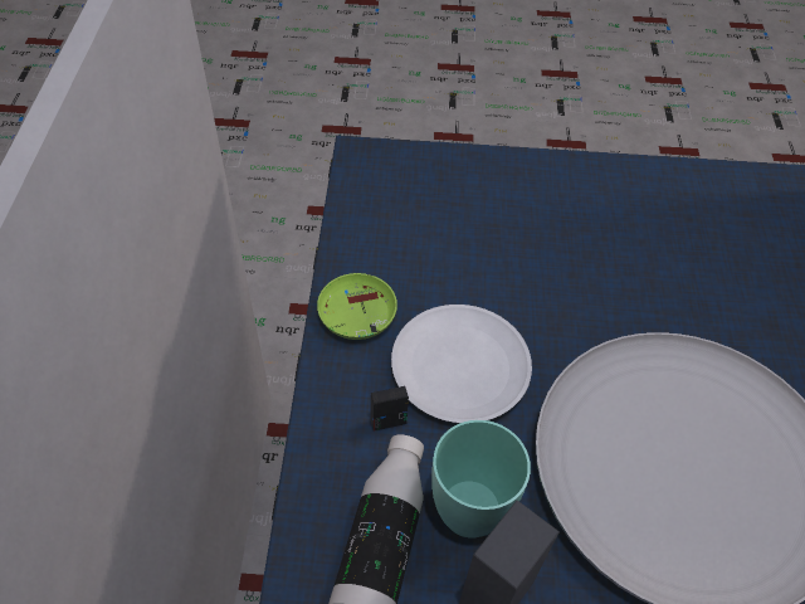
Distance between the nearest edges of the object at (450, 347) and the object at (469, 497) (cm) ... 5 cm
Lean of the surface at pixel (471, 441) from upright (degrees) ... 3°
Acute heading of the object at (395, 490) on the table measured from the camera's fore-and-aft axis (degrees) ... 12°
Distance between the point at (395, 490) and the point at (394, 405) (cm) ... 8 cm
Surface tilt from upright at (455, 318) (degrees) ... 64°
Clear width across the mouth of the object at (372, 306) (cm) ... 8 cm
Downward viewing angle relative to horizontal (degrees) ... 53°
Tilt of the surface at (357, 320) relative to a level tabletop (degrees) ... 0°
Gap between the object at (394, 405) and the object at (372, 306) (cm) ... 8 cm
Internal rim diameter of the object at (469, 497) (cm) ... 7 cm
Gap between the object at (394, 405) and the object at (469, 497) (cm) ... 6 cm
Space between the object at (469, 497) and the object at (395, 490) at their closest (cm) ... 1 cm
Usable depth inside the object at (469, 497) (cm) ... 9 cm
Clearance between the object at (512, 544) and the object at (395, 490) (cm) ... 5 cm
